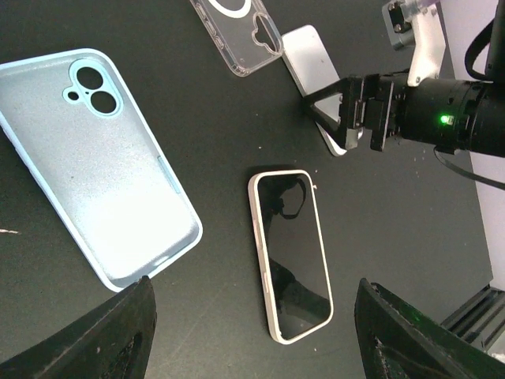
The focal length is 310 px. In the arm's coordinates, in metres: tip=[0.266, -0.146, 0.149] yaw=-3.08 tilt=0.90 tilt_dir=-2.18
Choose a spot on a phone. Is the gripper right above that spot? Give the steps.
Phone: pixel (297, 291)
Where the gripper would land: (127, 277)
Error right in the image ≈ 0.148 m
Error up in the image ≈ -0.016 m
Image right, in the arm's axes = (cos(yaw), sin(yaw)) = (cos(-3.08), sin(-3.08)) = (-0.998, -0.062)
Image up, in the arm's axes = (-sin(yaw), cos(yaw)) = (0.062, -0.998)
Move = error right · image right + error up · image up = 0.148 · (-0.998, -0.062) + (-0.016) · (0.062, -0.998) = (-0.149, 0.007) m
Goal = tip + move = (0.266, -0.146) + (-0.149, 0.007) = (0.117, -0.139) m
Distance to move = √((-0.149)² + 0.007²) = 0.149 m
Lined up (within 0.02 m)? 0.149 ≥ 0.02, so no
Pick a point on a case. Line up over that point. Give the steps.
Case: pixel (232, 21)
Where the gripper would land: (127, 277)
Error right in the image ≈ 0.071 m
Error up in the image ≈ 0.227 m
Image right, in the arm's axes = (cos(yaw), sin(yaw)) = (cos(-3.08), sin(-3.08)) = (-0.998, -0.062)
Image up, in the arm's axes = (-sin(yaw), cos(yaw)) = (0.062, -0.998)
Move = error right · image right + error up · image up = 0.071 · (-0.998, -0.062) + 0.227 · (0.062, -0.998) = (-0.057, -0.231) m
Goal = tip + move = (0.266, -0.146) + (-0.057, -0.231) = (0.209, -0.377) m
Distance to move = √((-0.057)² + (-0.231)²) = 0.238 m
Lined up before the move (within 0.02 m)? 0.238 ≥ 0.02, so no
